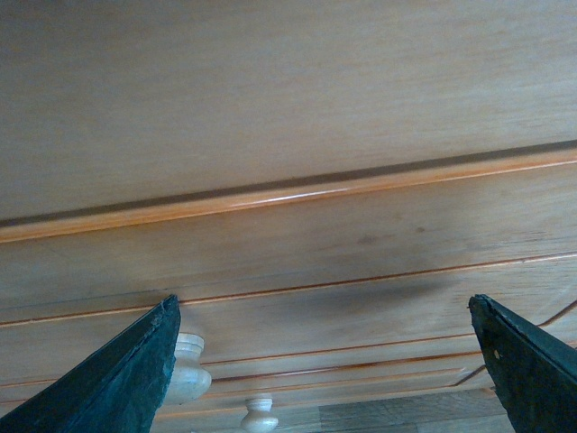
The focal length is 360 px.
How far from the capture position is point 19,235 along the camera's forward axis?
0.237 ft

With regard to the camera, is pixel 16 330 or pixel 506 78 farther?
pixel 16 330

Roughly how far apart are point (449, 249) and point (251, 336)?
75 mm

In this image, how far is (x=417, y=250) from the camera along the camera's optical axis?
8.7 cm

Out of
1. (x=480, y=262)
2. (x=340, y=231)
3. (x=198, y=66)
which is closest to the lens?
(x=198, y=66)

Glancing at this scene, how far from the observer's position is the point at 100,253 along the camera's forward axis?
0.259 feet

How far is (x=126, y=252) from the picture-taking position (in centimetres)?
7.9

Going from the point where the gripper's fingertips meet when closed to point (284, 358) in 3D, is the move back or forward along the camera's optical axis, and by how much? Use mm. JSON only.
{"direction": "forward", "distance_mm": 60}

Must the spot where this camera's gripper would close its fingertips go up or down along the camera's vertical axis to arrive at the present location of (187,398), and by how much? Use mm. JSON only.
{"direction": "down", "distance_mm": 37}

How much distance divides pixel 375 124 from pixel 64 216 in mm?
61

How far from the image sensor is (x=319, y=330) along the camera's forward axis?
130mm

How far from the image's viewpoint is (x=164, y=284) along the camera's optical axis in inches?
3.69

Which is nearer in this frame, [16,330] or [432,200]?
[432,200]

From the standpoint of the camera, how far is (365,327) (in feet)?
0.431

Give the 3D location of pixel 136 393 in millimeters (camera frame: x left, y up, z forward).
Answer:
(34, -38, 79)

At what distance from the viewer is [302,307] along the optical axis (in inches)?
4.37

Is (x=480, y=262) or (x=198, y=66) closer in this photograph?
(x=198, y=66)

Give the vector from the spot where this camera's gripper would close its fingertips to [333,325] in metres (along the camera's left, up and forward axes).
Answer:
(-0.008, -0.014, 0.026)

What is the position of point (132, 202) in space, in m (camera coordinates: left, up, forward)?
(0.030, 0.004, 0.068)

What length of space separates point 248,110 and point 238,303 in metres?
0.065

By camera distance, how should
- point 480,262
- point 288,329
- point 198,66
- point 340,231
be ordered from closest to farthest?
point 198,66, point 340,231, point 480,262, point 288,329

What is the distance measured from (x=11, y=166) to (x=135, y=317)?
0.198 feet

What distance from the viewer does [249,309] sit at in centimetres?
11.0

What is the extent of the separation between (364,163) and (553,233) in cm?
5.6

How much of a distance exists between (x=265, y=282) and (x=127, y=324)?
4.9cm

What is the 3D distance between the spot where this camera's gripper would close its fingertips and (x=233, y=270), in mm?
26

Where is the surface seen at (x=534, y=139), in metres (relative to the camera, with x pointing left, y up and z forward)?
(-0.044, 0.015, 0.063)
